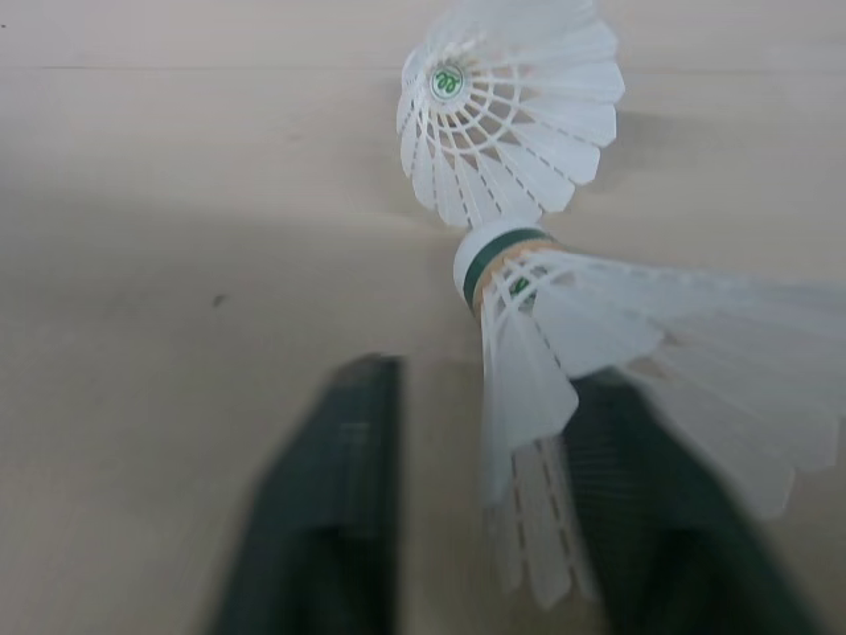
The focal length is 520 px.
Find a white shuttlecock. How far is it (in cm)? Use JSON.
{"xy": [512, 85], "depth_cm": 14.8}
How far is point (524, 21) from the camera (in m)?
0.144
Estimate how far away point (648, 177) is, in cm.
14.7
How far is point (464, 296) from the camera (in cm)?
11.1
